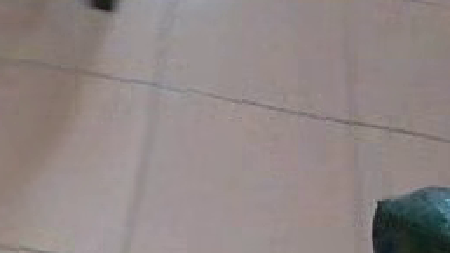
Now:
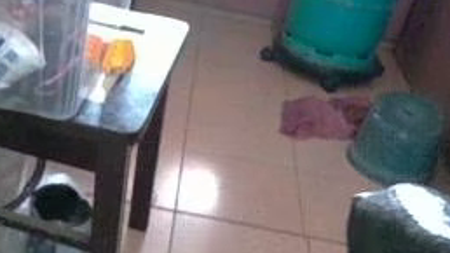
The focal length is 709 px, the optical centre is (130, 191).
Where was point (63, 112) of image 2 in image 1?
out of view
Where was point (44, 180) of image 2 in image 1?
out of view
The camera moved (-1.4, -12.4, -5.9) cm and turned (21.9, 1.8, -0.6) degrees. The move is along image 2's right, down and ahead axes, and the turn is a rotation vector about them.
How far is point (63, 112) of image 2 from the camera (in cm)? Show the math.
Same point in image 1: out of view, so can't triangulate
Depth by eye ~ 85.2 cm
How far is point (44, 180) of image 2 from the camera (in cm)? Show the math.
Same point in image 1: out of view, so can't triangulate
Depth by eye ~ 119.4 cm
